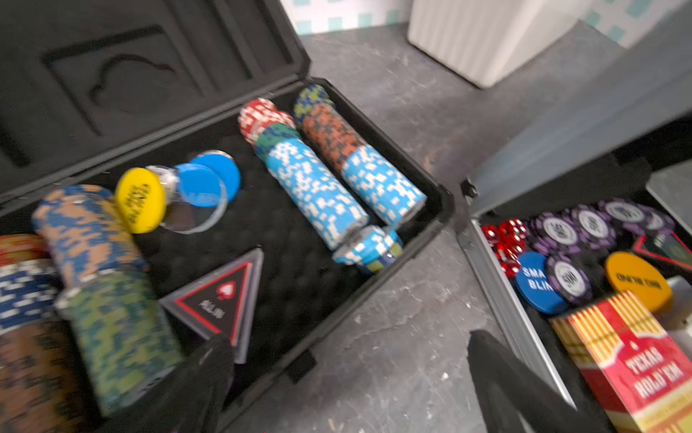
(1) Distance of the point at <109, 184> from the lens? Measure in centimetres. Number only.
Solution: 20.5
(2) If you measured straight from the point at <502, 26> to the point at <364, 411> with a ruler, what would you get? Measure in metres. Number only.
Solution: 0.411
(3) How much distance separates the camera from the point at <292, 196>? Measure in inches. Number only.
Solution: 8.0
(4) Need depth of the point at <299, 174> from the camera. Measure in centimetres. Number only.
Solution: 19.8
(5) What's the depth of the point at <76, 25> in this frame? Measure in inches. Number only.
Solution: 7.8
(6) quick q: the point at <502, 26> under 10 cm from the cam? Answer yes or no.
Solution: No.
